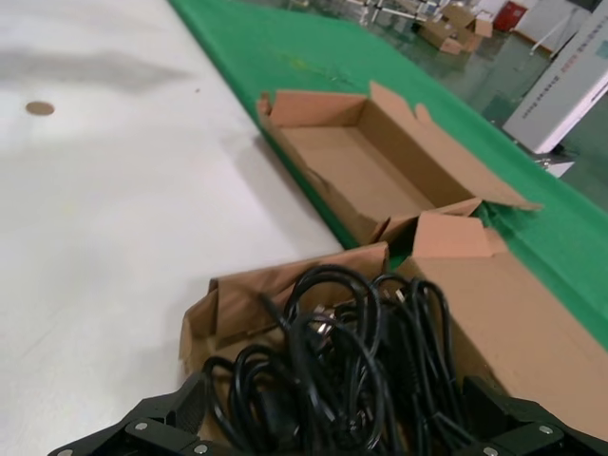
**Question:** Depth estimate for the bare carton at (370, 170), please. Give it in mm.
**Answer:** 529 mm

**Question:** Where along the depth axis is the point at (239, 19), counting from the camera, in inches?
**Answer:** 30.7 in

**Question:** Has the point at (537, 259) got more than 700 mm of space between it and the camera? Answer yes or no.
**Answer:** No

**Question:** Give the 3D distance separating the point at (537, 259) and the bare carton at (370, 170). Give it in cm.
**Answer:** 26.0 cm

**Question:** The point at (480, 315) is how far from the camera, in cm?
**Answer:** 34.9 cm

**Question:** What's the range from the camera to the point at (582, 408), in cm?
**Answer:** 32.3 cm

